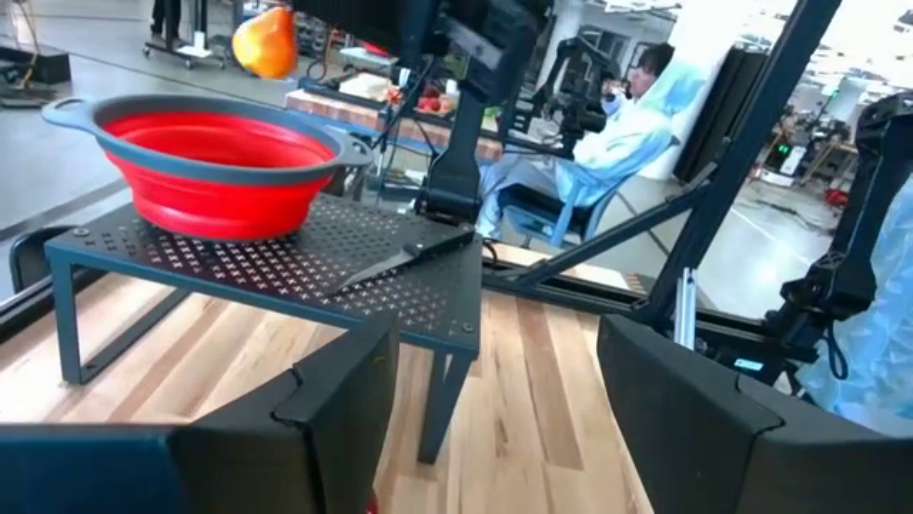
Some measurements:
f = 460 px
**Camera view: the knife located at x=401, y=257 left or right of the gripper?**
left

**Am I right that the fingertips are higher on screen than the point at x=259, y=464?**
yes

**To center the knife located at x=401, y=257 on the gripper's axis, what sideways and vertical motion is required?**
6.4 cm to the left and 8.6 cm down

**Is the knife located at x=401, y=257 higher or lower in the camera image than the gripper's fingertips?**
higher

